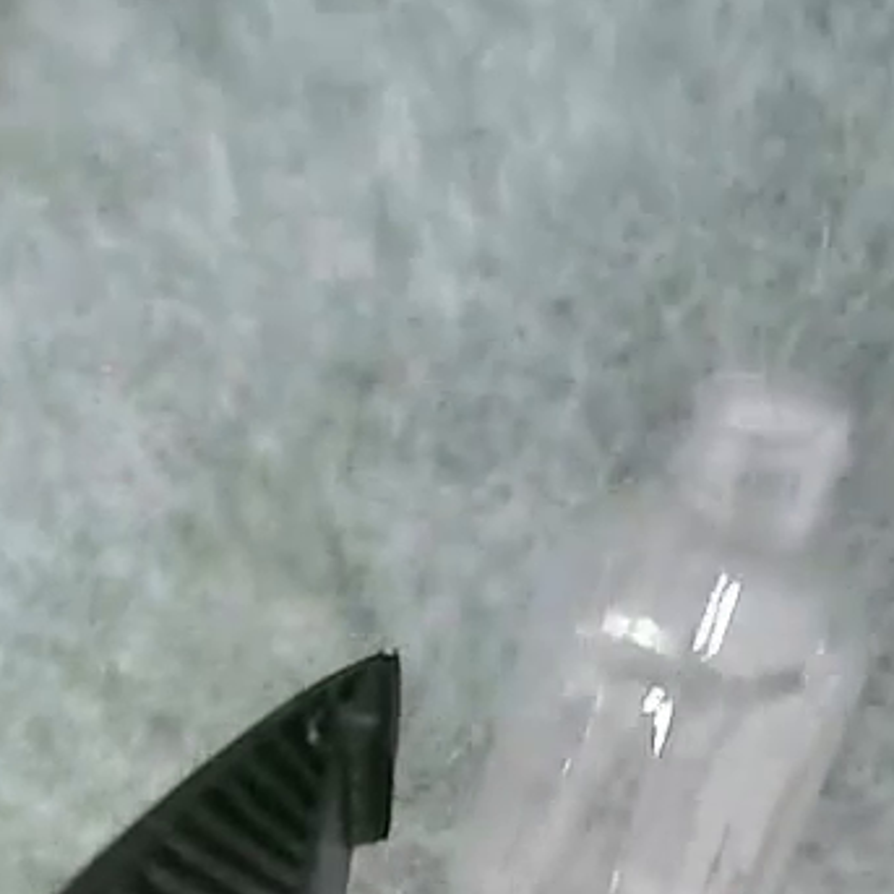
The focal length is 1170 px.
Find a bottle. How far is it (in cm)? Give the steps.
Pixel: (665, 736)
Edges: (499, 722), (804, 820)
Size in pixels = √((804 - 499)² + (820 - 722)²) = 320 px
Physical size ≈ 5.1 cm
Depth = focal length · physical size / size in pixels = 1170 · 5.1 / 320 = 18.6 cm
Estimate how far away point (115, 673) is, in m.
0.175
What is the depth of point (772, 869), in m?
0.188
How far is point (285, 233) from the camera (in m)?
0.152
